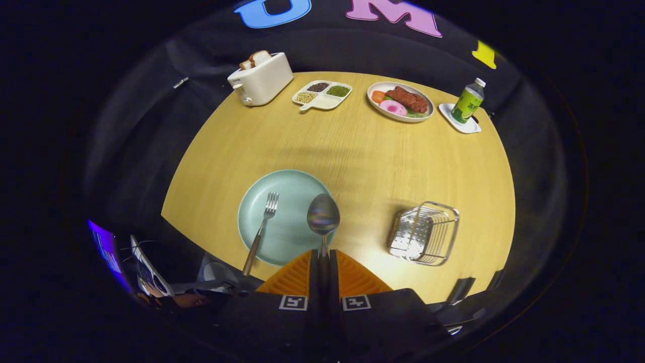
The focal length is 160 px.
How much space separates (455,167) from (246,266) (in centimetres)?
50.9

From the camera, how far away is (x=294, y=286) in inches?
3.20

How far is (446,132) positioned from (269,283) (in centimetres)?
51.3

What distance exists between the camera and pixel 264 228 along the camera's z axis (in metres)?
0.312

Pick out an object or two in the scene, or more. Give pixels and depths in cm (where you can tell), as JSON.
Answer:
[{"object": "round wooden table", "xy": [352, 156], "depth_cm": 35.3}, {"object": "pale green plate", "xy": [289, 237], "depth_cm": 30.1}, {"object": "wire cutlery holder", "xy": [424, 233]}, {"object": "spoon", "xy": [323, 217]}, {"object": "white toaster", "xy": [261, 78], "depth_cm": 37.0}, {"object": "coaster", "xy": [469, 126]}]

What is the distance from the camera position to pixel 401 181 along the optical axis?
1.037 feet

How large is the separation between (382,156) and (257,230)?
323mm

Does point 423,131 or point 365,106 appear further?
point 365,106

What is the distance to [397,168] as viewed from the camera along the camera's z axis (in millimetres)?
328

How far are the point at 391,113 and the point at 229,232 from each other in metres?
0.514

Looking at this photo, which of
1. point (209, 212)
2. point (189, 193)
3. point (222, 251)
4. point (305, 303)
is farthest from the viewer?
point (189, 193)

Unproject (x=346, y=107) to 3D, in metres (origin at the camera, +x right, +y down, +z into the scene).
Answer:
(0.058, -0.263, 0.417)

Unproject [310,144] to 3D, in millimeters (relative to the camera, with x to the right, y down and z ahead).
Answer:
(-38, -118, 380)

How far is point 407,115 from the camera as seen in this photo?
0.365 m

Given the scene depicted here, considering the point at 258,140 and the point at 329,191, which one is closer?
the point at 329,191

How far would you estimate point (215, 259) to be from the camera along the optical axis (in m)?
0.857

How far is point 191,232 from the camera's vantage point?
33.3cm

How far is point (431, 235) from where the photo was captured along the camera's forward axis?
0.263m
